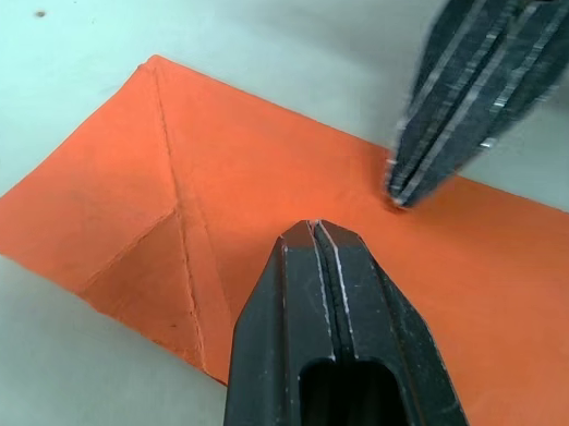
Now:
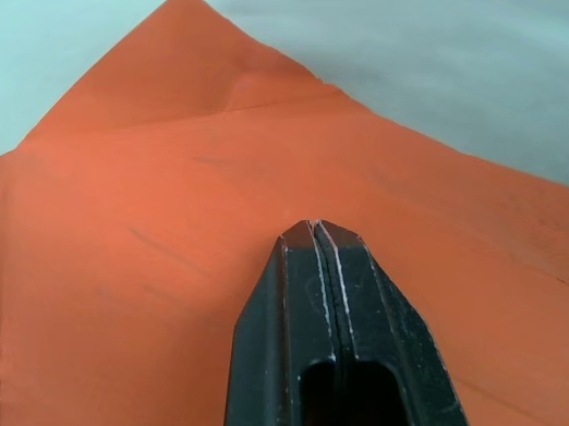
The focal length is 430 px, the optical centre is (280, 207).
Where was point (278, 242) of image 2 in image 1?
on the gripper
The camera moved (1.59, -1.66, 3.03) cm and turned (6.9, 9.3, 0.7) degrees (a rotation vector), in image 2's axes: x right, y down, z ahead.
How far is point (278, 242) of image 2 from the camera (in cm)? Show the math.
In image 1: it moves with the camera, so can't triangulate
Depth: about 7.9 cm
